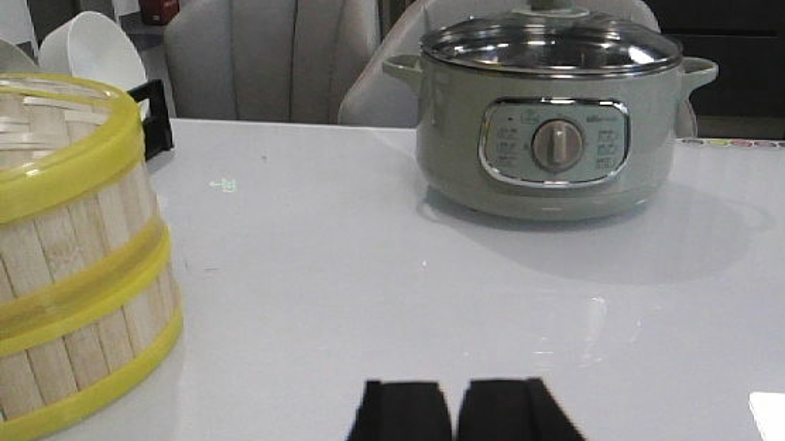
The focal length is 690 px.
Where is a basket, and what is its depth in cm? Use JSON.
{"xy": [89, 291], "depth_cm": 37.3}
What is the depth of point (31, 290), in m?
0.346
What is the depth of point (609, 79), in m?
0.544
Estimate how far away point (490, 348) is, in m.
0.445
